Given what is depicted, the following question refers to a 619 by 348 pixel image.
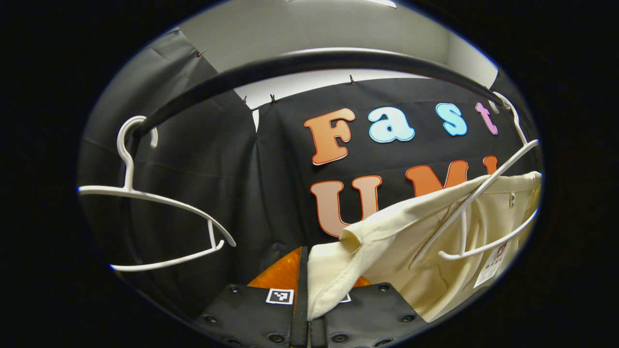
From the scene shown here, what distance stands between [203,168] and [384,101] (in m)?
0.902

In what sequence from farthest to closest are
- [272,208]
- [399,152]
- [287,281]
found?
1. [272,208]
2. [399,152]
3. [287,281]

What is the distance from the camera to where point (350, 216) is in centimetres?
62.7

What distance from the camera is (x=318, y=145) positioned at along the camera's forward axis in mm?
740

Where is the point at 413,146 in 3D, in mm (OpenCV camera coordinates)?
(462, -151, 561)

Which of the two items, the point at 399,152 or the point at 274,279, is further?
the point at 399,152

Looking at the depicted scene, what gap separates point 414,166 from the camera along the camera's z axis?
0.544m

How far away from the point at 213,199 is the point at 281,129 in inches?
23.07

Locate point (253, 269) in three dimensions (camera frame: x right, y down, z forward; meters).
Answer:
(-0.244, 0.461, 0.529)

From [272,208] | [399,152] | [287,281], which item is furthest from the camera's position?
[272,208]

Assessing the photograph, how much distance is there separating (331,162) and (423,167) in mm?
426

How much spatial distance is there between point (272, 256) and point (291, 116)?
2.854 feet

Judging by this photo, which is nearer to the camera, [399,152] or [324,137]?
[399,152]

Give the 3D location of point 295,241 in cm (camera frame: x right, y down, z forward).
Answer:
(-7.1, 36.8, 70.9)

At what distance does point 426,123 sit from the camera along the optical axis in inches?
21.36

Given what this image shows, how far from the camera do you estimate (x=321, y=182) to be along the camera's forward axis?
2.305 ft

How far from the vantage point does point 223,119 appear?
604mm

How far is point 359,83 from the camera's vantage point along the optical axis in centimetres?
75.1

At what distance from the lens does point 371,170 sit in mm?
625

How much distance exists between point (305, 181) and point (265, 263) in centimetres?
49.3

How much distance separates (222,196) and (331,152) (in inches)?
20.50

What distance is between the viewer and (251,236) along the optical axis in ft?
1.976

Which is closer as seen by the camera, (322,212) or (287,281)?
(287,281)
